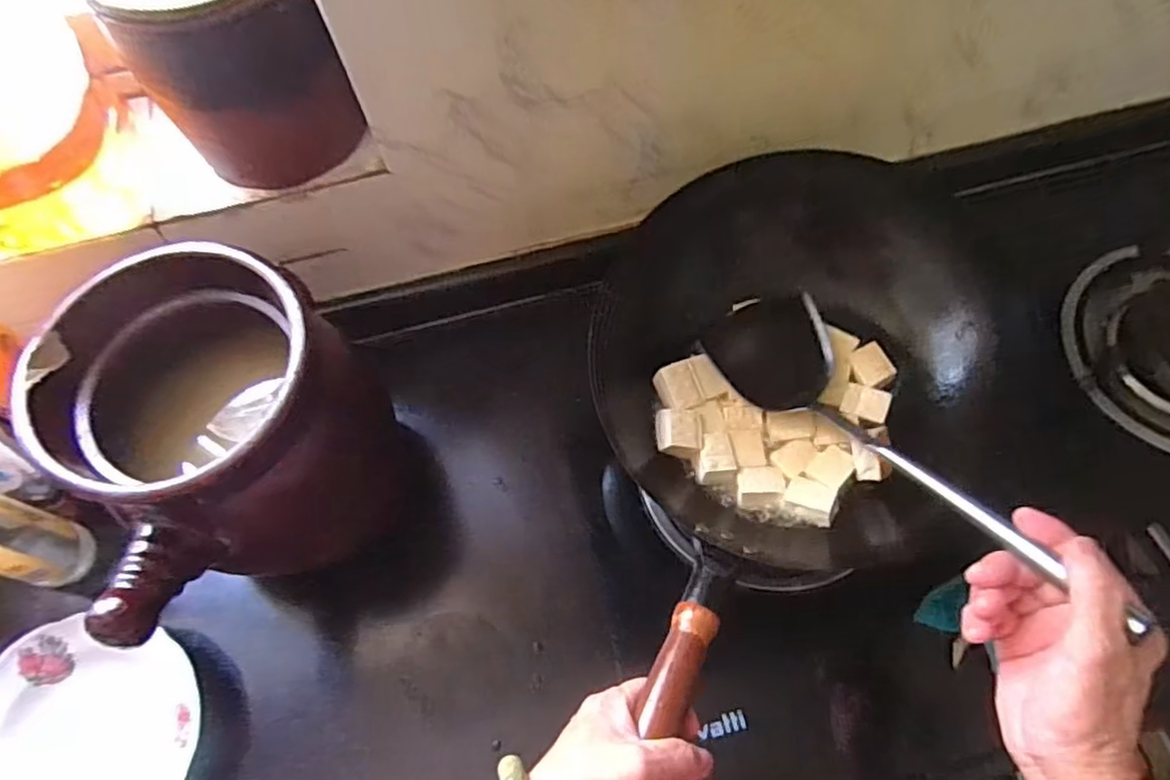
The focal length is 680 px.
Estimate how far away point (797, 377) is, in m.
0.448
